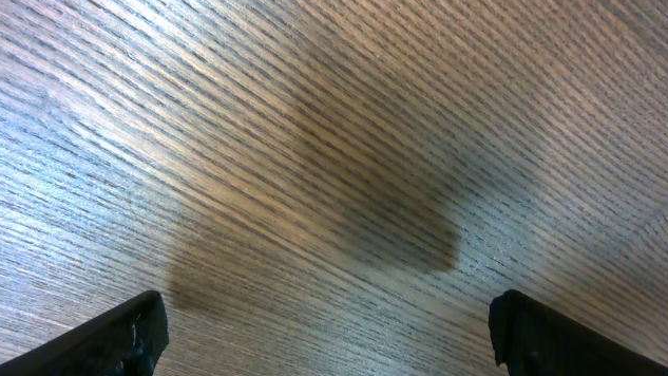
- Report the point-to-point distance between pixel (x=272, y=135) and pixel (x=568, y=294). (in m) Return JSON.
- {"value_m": 0.112}
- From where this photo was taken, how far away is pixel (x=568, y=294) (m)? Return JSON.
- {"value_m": 0.116}
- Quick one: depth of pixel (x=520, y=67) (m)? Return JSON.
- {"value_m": 0.089}
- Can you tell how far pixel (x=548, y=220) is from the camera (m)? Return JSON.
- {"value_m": 0.105}
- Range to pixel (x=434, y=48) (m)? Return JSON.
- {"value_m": 0.085}
